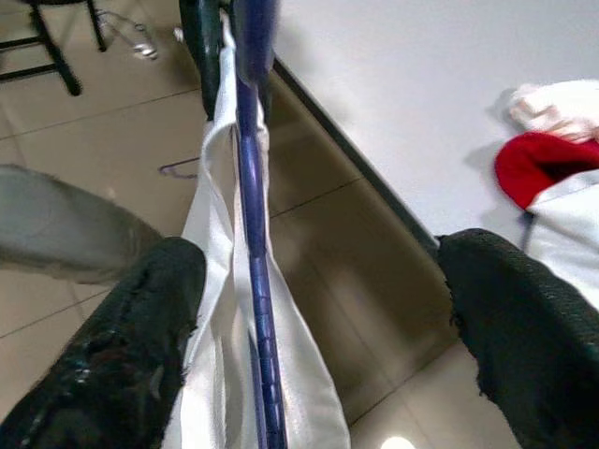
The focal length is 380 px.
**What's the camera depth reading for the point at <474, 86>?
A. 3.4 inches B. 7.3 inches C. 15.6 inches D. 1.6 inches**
C

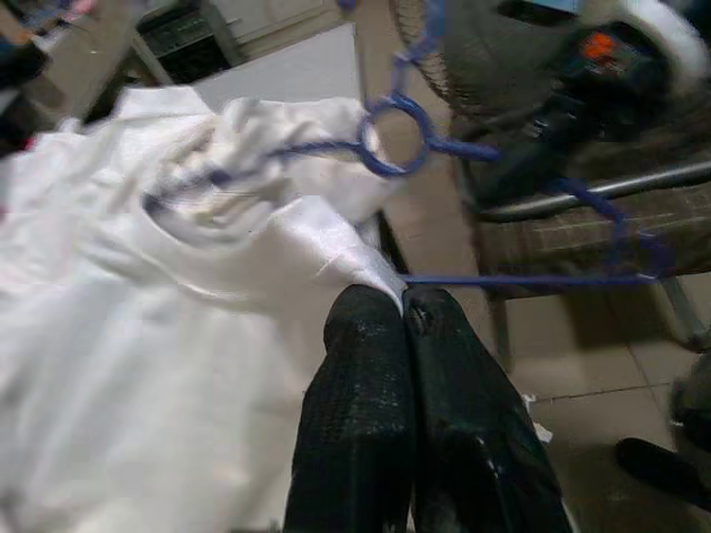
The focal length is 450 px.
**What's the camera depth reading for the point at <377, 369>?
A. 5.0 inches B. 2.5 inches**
B

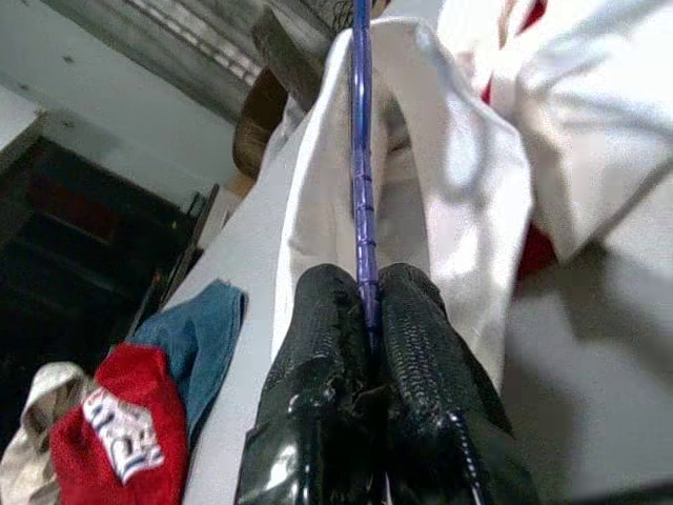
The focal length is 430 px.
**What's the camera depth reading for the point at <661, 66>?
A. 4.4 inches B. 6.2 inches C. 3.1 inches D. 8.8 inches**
A

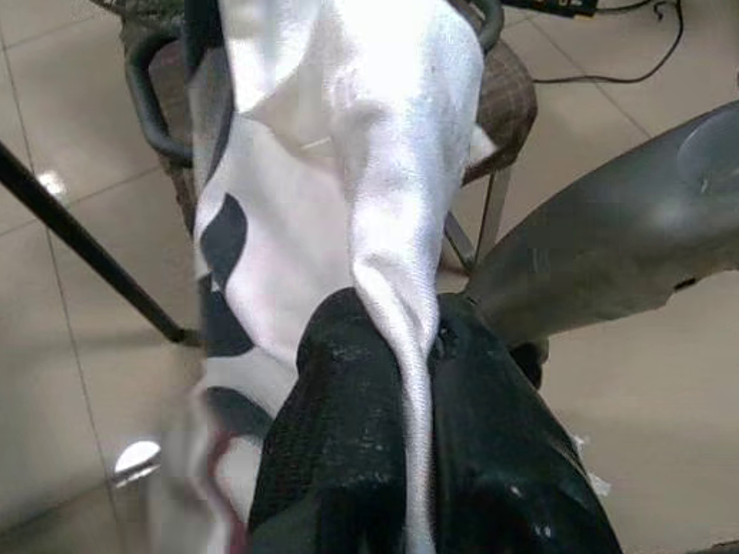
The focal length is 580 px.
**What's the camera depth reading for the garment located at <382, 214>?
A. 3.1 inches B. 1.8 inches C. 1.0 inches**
A

